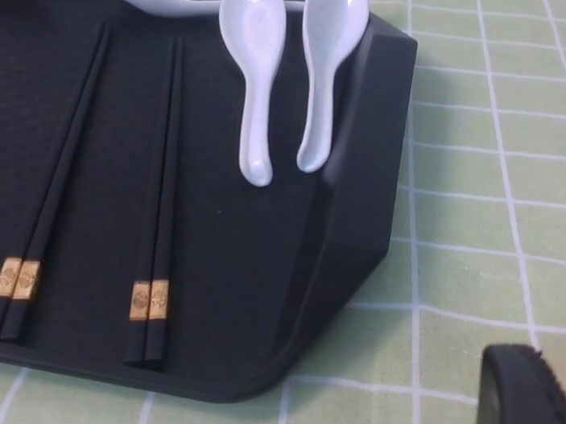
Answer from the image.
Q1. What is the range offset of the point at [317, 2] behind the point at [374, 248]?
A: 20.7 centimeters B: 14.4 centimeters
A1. B

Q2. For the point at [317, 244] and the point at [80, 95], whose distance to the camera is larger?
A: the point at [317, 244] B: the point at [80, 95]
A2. B

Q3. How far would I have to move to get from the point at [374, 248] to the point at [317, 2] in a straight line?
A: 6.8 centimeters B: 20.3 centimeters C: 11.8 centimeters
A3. B

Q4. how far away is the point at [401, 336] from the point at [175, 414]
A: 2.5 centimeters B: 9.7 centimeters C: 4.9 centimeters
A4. B

